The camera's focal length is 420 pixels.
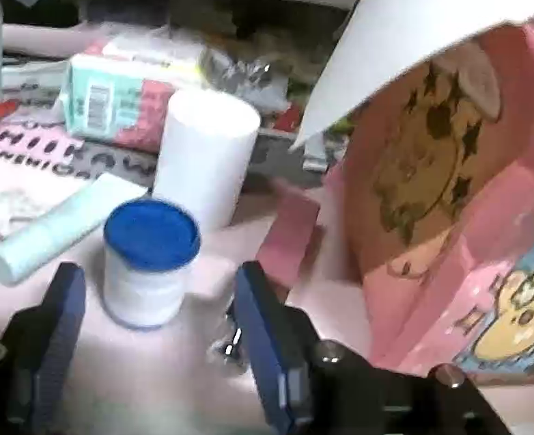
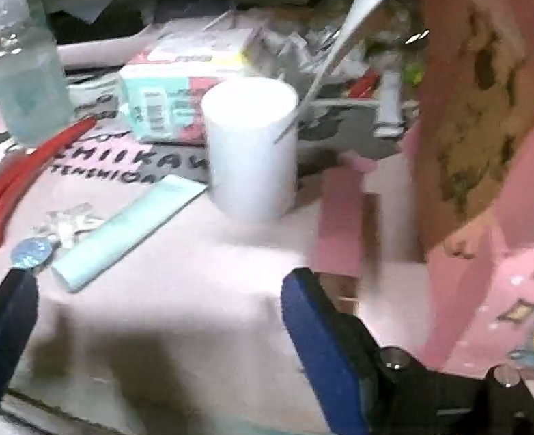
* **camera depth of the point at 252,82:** 0.177 m
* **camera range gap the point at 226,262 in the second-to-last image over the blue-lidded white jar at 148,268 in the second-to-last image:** 0.060 m
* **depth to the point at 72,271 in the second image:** 0.150 m
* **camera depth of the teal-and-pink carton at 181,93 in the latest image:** 0.206 m
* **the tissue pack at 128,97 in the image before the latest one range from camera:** 0.196 m
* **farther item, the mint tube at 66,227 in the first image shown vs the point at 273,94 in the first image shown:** the point at 273,94 in the first image shown
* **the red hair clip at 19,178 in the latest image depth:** 0.192 m
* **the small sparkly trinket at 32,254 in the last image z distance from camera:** 0.160 m
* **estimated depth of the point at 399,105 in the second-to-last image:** 0.197 m
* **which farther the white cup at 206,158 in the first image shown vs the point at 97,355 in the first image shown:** the white cup at 206,158 in the first image shown
